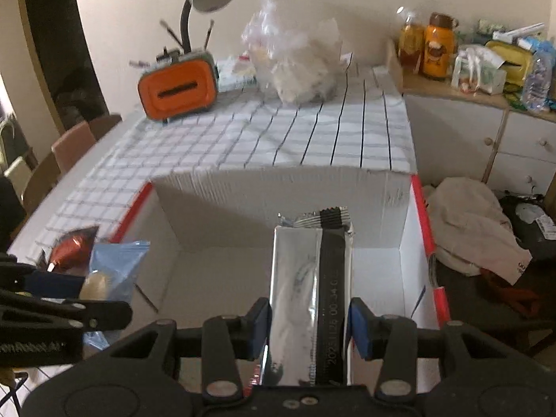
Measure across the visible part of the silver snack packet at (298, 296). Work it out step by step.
Physical span: about 3.3 cm
Opposite edges: (270, 295), (350, 298)
Span in the image = sqrt((350 - 270)^2 + (298 - 295)^2) = 80 px
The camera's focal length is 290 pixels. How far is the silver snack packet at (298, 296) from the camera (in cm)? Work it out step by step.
Depth = focal length * physical span / span in the image = 290 * 3.3 / 80 = 12.0 cm
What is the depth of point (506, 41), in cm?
58.4
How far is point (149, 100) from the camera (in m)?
0.57
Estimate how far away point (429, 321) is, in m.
0.18
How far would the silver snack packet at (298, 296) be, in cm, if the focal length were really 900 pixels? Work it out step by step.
Depth = focal length * physical span / span in the image = 900 * 3.3 / 80 = 37.1 cm
